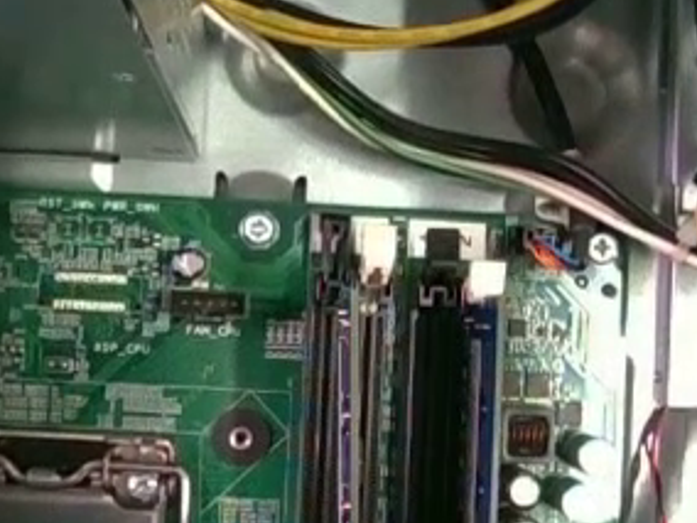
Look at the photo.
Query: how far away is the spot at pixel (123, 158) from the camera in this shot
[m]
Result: 0.207 m.
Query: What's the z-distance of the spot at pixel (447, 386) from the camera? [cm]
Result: 19.2 cm.
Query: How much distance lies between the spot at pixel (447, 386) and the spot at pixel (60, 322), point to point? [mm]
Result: 80 mm.
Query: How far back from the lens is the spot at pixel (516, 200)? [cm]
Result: 21.2 cm.
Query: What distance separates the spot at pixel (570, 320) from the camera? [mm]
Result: 208 mm.
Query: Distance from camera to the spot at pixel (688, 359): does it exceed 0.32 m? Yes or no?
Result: No.
